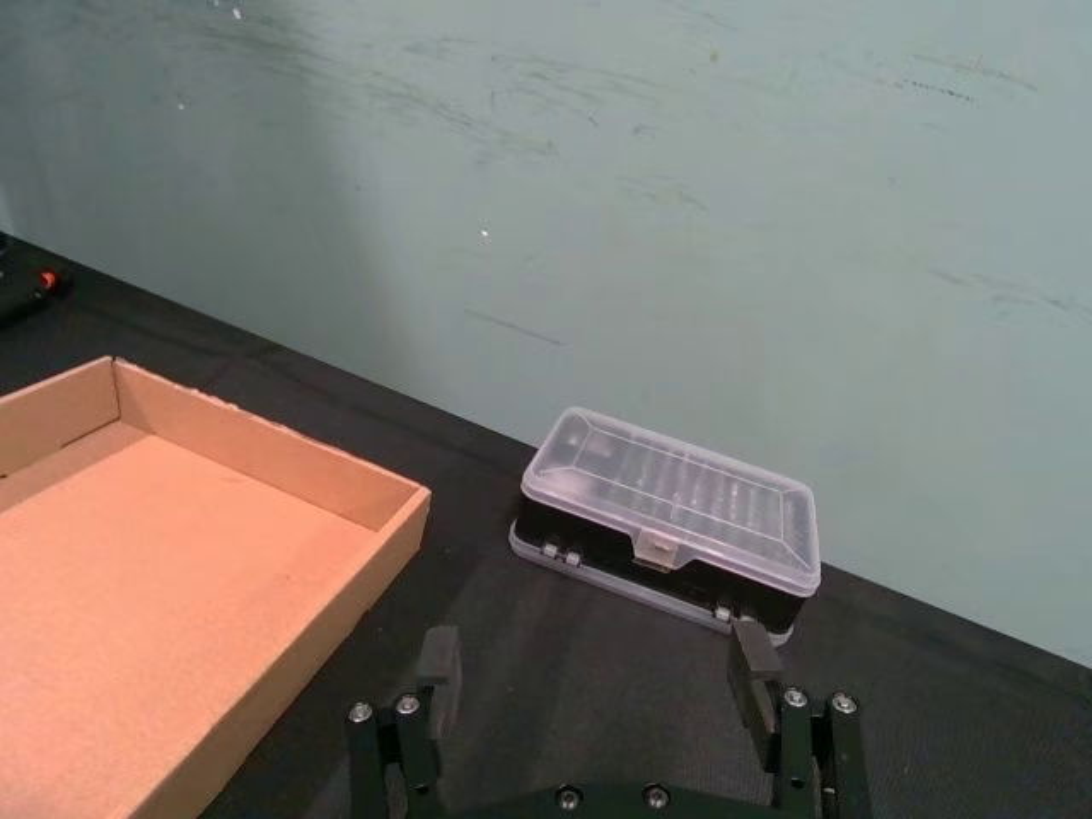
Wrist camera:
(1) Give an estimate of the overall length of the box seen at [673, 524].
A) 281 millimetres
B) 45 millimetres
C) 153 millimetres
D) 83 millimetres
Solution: C) 153 millimetres
